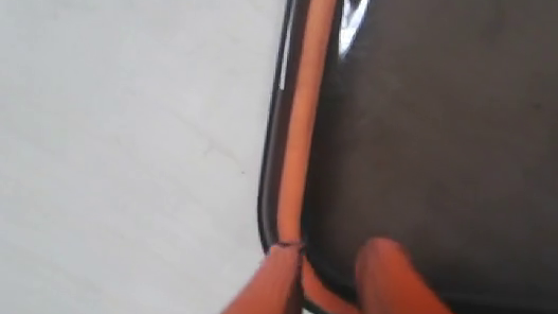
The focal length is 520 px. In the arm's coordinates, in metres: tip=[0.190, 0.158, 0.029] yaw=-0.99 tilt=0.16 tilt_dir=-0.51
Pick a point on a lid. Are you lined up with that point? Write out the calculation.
Lid: pixel (477, 99)
Going straight down, the gripper lands at: (314, 206)
Offset right in the picture ≈ 0.051 m
Offset up in the picture ≈ 0.032 m
Picture right, in the arm's axes = (cos(yaw), sin(yaw)) = (cos(-0.99), sin(-0.99)) = (0.549, -0.836)
Picture up, in the arm's axes = (-sin(yaw), cos(yaw)) = (0.836, 0.549)
Move = offset right · picture right + offset up · picture up = 0.051 · (0.549, -0.836) + 0.032 · (0.836, 0.549) = (0.055, -0.025) m
Goal = tip + move = (0.190, 0.158) + (0.055, -0.025) = (0.245, 0.133) m
Length of the move = √(0.055² + (-0.025)²) = 0.060 m
Lined up (within 0.02 m)? 0.060 ≥ 0.02, so no
